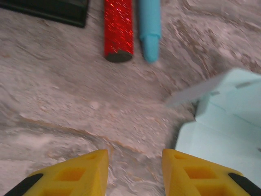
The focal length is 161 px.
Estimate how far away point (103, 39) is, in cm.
23.2
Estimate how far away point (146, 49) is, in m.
0.227
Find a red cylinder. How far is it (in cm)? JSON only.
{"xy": [118, 28], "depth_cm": 20.3}
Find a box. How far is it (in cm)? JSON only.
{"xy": [222, 122], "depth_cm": 27.6}
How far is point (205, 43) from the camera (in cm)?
29.1
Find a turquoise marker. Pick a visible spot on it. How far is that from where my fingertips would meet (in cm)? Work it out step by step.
Where the fingertips would meet: pixel (134, 158), depth: about 9.3 cm
Turquoise marker: pixel (150, 28), depth: about 22.5 cm
Forward = object depth - fingertip depth = 22.5 - 9.3 = 13.2 cm
Right of the fingertips: about 2.4 cm
Down from the fingertips: about -13.3 cm
Total distance = sqrt(forward^2 + right^2 + down^2) = sqrt(13.2^2 + 2.4^2 + (-13.3)^2) = 18.9 cm
